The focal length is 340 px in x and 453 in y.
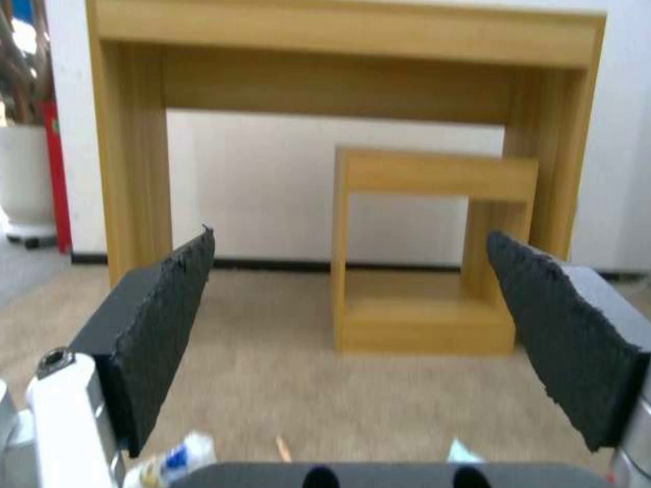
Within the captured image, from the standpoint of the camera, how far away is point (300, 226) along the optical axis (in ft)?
5.020

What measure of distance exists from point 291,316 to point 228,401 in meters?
0.406

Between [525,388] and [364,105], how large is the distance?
0.824 meters

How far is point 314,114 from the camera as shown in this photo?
1193 mm

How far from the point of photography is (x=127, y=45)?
3.057ft

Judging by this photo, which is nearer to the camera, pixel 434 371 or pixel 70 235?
pixel 434 371

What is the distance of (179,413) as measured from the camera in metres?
0.775

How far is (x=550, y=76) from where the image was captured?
3.255 feet

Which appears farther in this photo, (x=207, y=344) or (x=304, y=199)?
(x=304, y=199)

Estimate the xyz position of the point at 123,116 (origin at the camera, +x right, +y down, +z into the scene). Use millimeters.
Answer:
(-557, -265, 922)

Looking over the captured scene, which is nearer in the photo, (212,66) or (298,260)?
(212,66)

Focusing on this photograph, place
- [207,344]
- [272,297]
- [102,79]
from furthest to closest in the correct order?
[272,297] > [207,344] > [102,79]

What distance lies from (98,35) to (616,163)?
2.040m

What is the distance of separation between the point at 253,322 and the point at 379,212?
2.301 ft

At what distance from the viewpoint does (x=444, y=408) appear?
2.698 feet

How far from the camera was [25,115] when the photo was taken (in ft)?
5.413

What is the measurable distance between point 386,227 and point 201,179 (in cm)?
84.9

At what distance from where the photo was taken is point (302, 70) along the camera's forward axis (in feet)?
3.705

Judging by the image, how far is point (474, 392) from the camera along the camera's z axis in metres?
0.882

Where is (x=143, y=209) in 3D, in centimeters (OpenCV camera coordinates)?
(-57.1, -8.1, 105.1)

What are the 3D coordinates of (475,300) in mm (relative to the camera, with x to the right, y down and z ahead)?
(512, 145, 1146)

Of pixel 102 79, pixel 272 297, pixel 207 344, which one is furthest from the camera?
pixel 272 297

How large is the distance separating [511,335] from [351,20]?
83.0 cm
